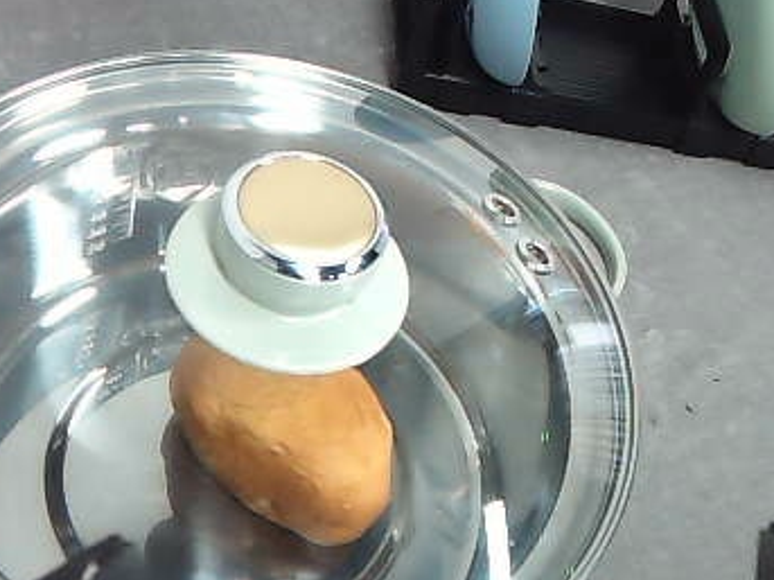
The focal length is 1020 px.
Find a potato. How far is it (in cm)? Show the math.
Location: (301, 445)
Edges: (182, 426), (392, 468)
Apparent size = sqrt((392 - 182)^2 + (468 - 426)^2) = 214 px
Real size: about 7.6 cm
Distance from the camera = focal length * real size / apparent size = 1020 * 7.6 / 214 = 36.2 cm
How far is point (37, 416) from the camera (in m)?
0.387
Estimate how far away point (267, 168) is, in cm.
28.8
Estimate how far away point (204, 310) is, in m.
0.283
